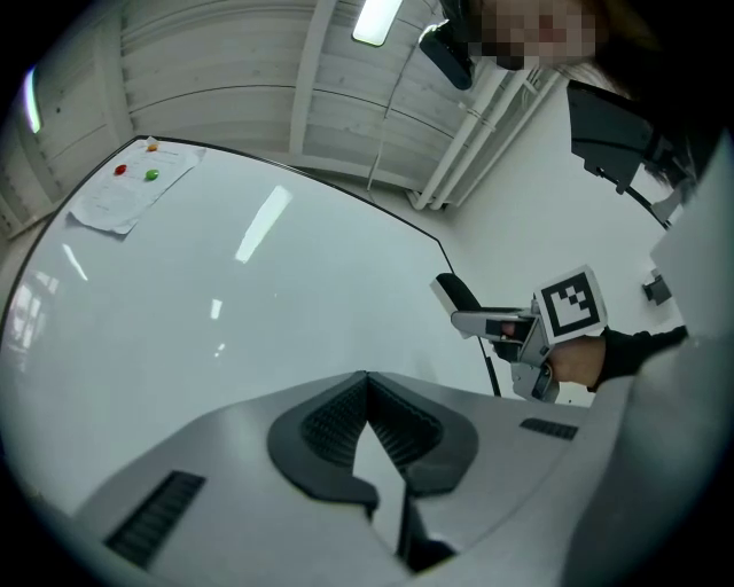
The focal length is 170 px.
the spot at pixel 432,247 vs the spot at pixel 229,261 depth delta (centimetres) = 50.4
foreground pick, the spot at pixel 235,328 vs the spot at pixel 506,169 = spot at pixel 235,328
the spot at pixel 228,268 or the spot at pixel 447,156 farther away = spot at pixel 447,156
